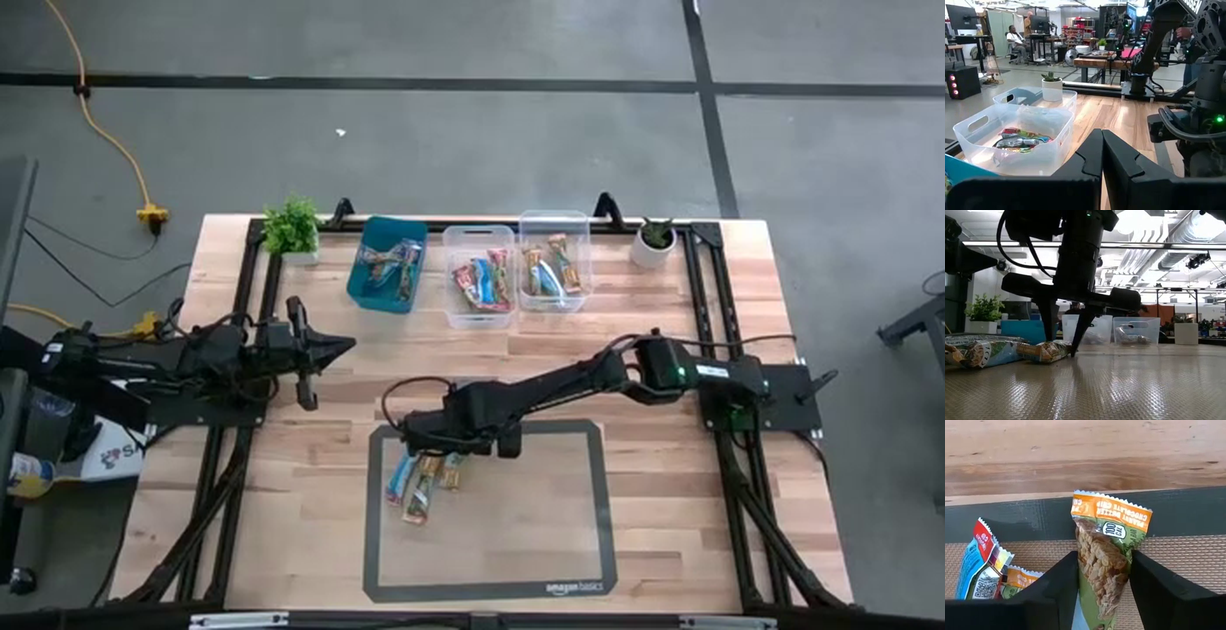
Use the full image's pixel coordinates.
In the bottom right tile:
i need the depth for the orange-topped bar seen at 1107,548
It's about 86 mm away.
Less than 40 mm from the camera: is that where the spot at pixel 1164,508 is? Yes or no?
No
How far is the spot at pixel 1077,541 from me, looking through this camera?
93 mm.
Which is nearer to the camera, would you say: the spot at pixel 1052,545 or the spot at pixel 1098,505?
The spot at pixel 1098,505 is nearer.
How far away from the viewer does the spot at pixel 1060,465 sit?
Somewhere near 102 mm.
